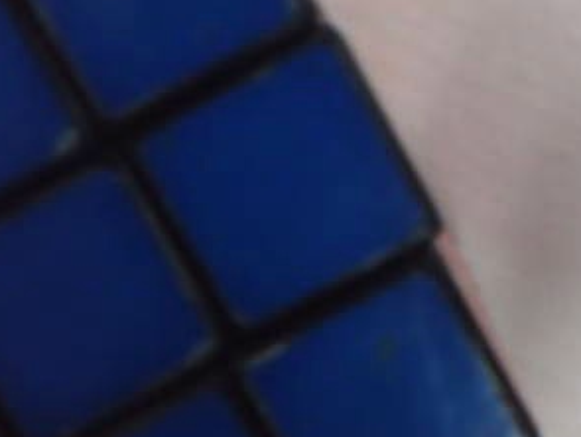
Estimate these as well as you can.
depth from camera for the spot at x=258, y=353 about 7.0 cm
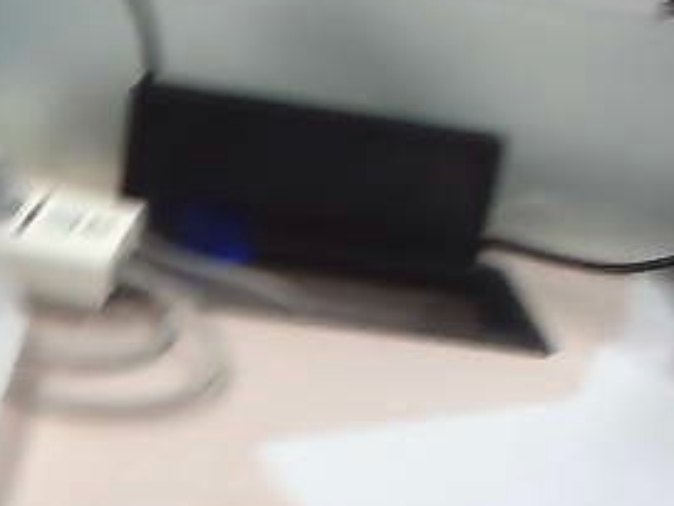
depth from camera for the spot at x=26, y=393 about 47.9 cm
